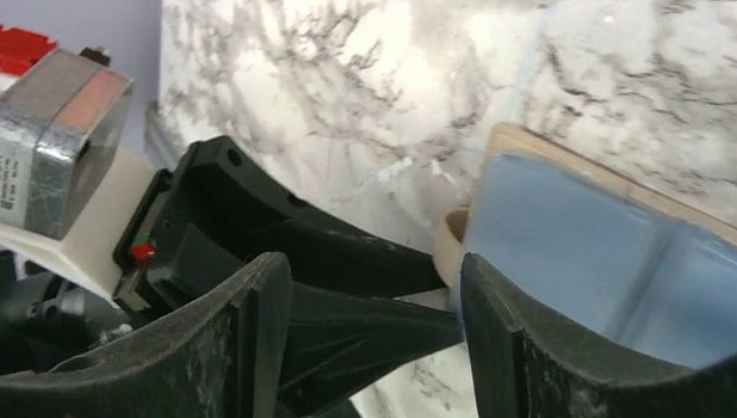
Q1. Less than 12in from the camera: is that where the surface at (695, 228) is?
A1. Yes

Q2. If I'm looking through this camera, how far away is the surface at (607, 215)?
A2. 165mm

